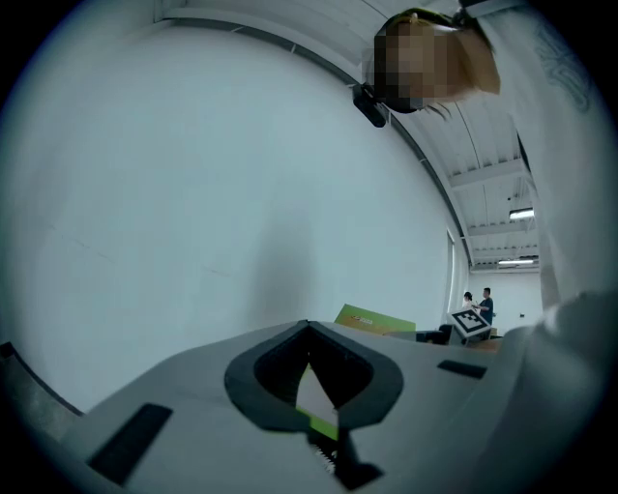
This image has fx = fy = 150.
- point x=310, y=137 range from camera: 61 centimetres
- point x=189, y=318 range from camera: 32 centimetres
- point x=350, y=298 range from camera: 62 centimetres
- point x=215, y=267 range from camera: 38 centimetres
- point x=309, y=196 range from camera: 57 centimetres
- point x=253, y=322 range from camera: 42 centimetres
